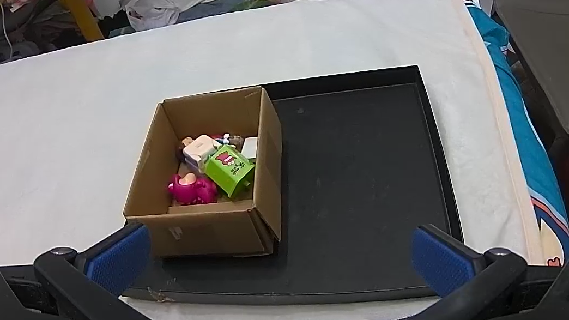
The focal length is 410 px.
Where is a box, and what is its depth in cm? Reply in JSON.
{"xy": [242, 227], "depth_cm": 41.9}
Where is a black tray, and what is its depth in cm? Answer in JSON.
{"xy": [363, 165], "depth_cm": 53.9}
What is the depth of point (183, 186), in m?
0.528
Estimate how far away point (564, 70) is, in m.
0.599
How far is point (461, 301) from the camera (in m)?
0.067
